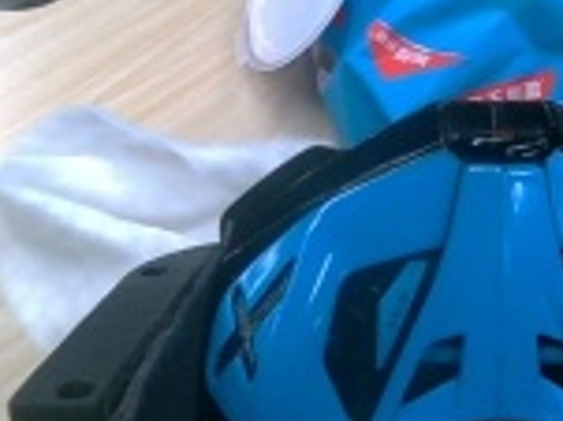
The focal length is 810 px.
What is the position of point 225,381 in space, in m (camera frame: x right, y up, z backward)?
(-0.005, -0.017, -0.082)

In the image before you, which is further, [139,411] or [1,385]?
[1,385]

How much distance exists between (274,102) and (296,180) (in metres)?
0.266

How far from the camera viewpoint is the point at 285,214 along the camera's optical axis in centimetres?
8.5

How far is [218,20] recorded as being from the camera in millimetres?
388

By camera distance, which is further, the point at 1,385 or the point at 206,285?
the point at 1,385

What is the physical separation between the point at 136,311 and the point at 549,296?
4.1 centimetres

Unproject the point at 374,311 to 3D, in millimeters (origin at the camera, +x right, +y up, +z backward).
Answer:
(9, -10, -78)

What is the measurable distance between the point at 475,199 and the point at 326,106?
25.4 centimetres

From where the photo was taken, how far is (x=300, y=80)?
360 millimetres

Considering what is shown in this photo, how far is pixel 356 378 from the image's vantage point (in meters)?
0.077

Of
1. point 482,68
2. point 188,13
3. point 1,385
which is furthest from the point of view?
point 188,13

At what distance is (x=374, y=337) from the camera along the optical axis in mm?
77

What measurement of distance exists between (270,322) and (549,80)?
23.3 centimetres

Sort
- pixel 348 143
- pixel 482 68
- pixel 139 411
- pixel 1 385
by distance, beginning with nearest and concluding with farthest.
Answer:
pixel 139 411
pixel 1 385
pixel 482 68
pixel 348 143

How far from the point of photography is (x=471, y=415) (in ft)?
0.236

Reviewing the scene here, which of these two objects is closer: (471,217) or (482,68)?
(471,217)

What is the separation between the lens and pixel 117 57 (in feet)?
1.199

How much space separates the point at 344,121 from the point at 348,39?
0.106 feet

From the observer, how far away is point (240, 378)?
0.081m

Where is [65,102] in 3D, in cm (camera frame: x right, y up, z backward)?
(-8.5, 4.3, -34.5)

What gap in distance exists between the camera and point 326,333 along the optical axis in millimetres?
79

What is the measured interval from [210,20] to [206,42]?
0.017 metres
